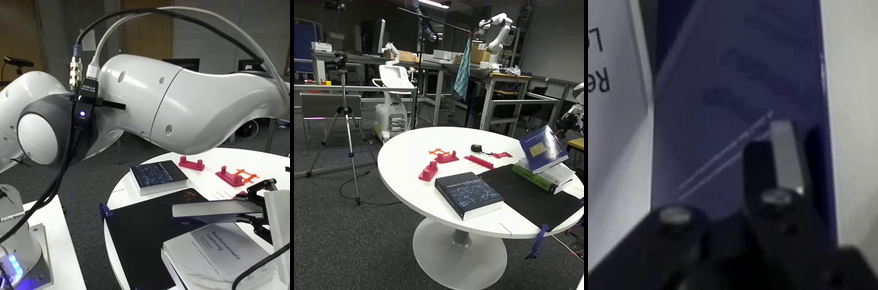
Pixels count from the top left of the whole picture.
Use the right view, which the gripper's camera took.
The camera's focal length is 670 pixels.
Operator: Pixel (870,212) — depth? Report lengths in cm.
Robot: ~15.3 cm
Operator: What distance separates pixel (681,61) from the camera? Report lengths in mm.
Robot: ~294 mm
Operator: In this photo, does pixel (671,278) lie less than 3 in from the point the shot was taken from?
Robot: no
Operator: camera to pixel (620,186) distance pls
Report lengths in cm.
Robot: ~32.7 cm
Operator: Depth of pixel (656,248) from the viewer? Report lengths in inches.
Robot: ~4.4 in
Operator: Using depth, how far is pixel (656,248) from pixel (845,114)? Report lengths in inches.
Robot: ~2.4 in
